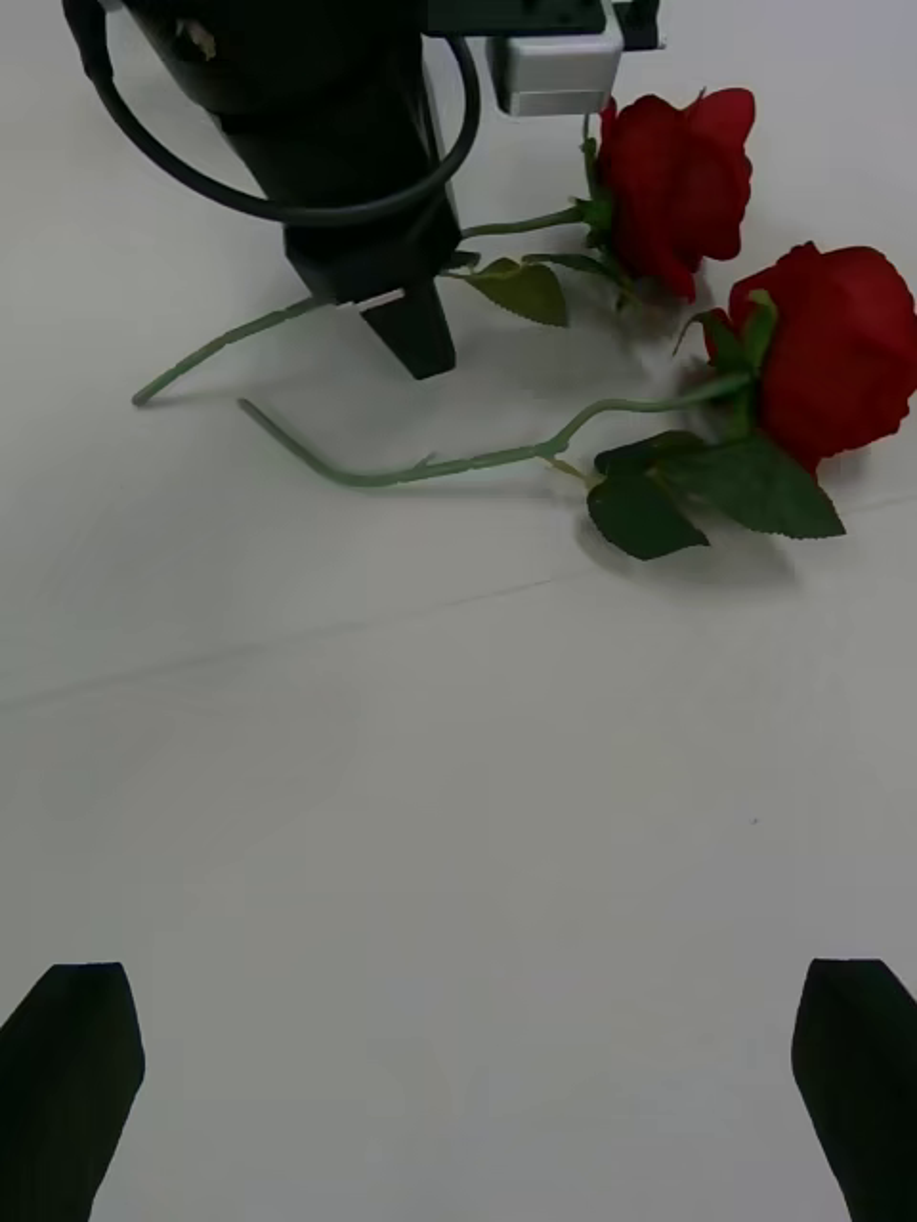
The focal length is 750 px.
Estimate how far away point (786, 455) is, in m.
0.293
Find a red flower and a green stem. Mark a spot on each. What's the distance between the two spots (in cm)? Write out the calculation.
Red flower: at (677, 193), depth ~ 31.0 cm
Green stem: at (726, 384), depth ~ 30.4 cm
Offset in the image plane ~ 8.4 cm
Depth offset = 31.0 - 30.4 = 0.6 cm
Total distance = sqrt(offset in the image plane**2 + depth offset**2) = sqrt(8.4**2 + 0.6**2) = 8.4 cm
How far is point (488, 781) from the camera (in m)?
0.294
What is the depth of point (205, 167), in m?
0.429
